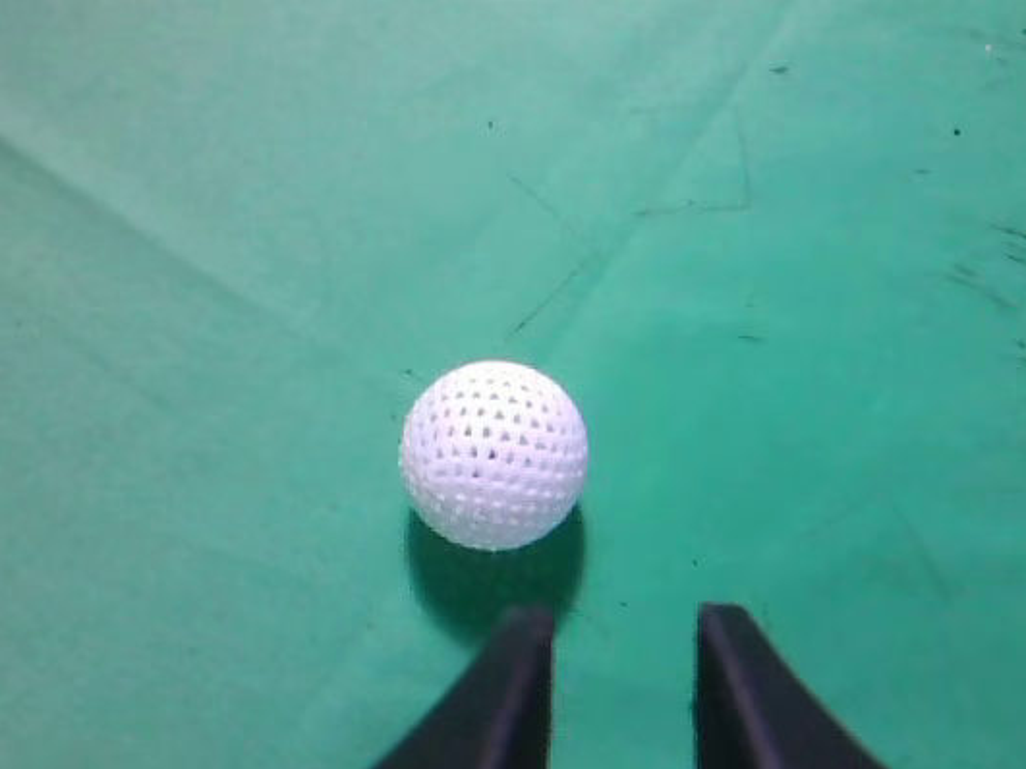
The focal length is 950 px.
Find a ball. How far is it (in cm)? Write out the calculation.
Position in the image: (495, 437)
Edges: (400, 455), (588, 455)
Size in the image = 588 − 400 = 188 px
Real size ≈ 3.8 cm
Depth = focal length × real size / size in the image = 950 × 3.8 / 188 = 19.2 cm
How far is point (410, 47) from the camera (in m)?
0.252
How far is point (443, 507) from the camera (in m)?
0.187
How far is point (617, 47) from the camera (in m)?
0.263
